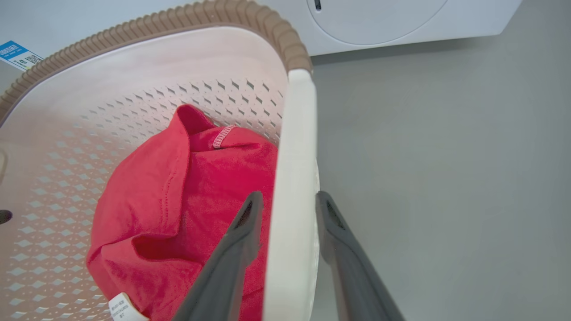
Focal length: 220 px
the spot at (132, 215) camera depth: 15.3 cm
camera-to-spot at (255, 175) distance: 16.2 cm
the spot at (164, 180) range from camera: 15.8 cm
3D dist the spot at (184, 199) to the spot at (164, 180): 2.1 cm
